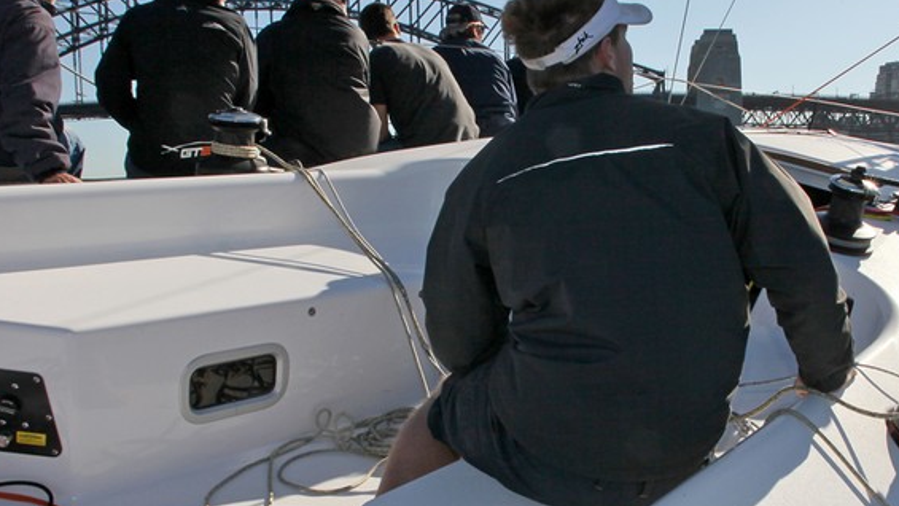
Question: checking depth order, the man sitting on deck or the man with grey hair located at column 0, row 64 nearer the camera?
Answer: The man sitting on deck

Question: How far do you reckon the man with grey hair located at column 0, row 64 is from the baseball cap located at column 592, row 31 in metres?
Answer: 2.15 m

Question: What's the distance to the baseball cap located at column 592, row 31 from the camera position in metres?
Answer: 1.77 m

